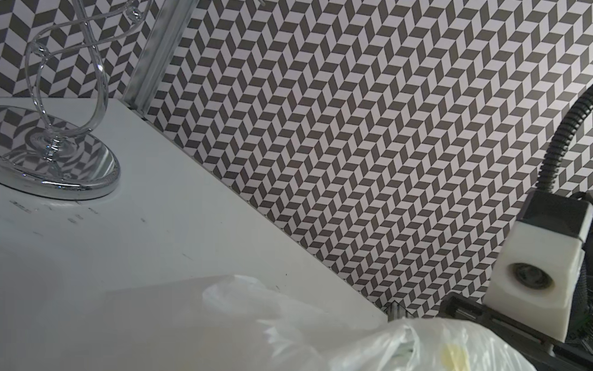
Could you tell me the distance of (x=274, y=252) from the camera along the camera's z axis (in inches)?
23.49

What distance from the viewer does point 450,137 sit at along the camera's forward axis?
573 millimetres

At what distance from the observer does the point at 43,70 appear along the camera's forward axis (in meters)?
0.567

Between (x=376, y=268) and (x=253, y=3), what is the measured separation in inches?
22.43

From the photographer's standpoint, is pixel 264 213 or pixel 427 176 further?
pixel 264 213

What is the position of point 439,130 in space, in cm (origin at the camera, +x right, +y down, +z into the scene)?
(29.1, -10.6, 57.8)

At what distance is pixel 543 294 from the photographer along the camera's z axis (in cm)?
12.7

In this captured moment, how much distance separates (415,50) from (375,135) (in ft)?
0.537

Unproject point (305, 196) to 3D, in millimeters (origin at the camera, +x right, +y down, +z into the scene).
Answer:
(27, 27, 695)

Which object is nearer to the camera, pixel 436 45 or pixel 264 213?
pixel 436 45

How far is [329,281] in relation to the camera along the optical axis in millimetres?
622

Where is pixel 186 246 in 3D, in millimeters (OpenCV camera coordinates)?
(-158, 90, 495)

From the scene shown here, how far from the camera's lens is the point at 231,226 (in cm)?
58.7

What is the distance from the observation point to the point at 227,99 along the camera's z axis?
0.697m

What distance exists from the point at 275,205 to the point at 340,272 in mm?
216

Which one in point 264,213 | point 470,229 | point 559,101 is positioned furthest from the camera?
point 264,213

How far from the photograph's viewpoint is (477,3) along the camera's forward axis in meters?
0.510

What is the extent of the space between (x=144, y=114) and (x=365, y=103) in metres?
0.478

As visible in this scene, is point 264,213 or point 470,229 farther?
point 264,213

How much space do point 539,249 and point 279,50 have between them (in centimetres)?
60.2

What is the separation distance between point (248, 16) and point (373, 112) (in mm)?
289

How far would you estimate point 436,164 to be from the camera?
595 mm

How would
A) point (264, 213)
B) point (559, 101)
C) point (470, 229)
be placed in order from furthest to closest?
point (264, 213), point (470, 229), point (559, 101)
